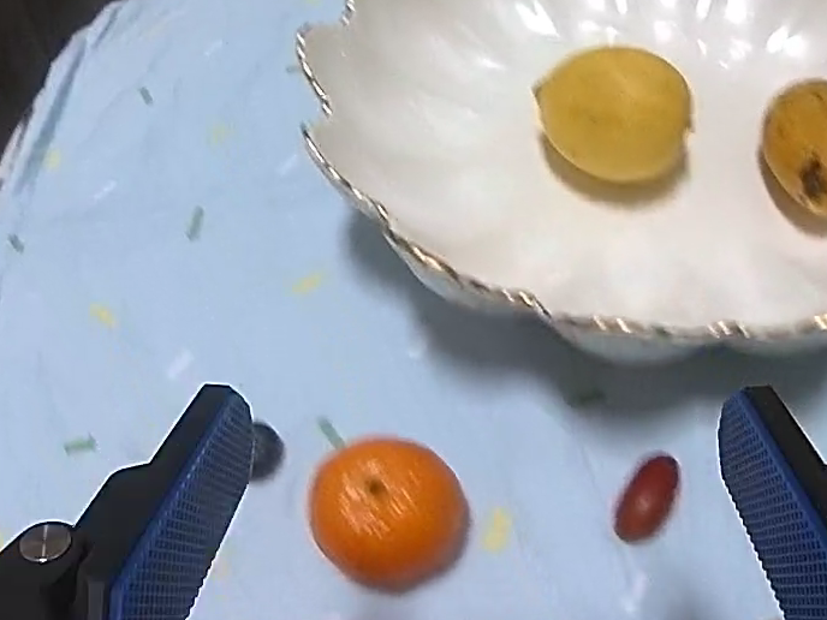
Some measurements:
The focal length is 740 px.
Prompt: Which direction, right or left, would a robot push the white scalloped bowl near (430, 70) to get it to the yellow round fruit near (617, 113)?
Response: Right.

Prompt: Is the yellow round fruit near (617, 113) wider than a width of 3 centimetres? Yes or no?
Response: Yes.

Prompt: Which 3D move takes the brownish-yellow fruit near (817, 145) to the white scalloped bowl near (430, 70), stated as camera left/right, up/down and forward/back distances? Give it in centimetres. Roughly is fine.
Response: Left: 15 centimetres, up: 4 centimetres and forward: 8 centimetres.

